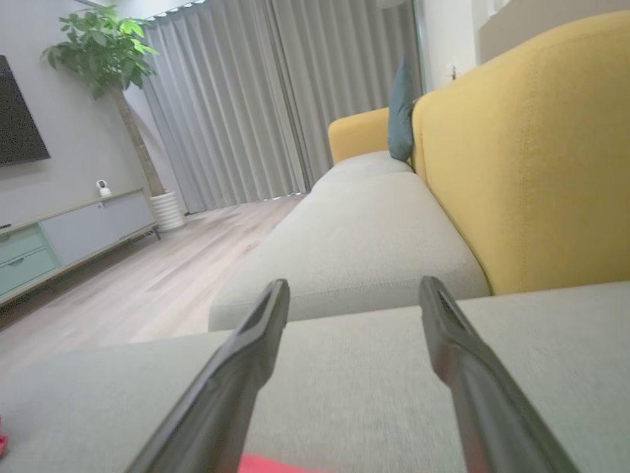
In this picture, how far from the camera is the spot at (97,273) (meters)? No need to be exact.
2.53 meters
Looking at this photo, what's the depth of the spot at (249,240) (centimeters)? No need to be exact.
236 centimeters
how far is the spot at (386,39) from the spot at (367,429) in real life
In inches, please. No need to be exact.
147 inches
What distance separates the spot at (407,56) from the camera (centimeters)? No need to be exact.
326 centimeters
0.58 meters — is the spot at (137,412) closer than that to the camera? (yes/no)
yes
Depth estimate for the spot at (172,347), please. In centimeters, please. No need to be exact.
47 centimeters
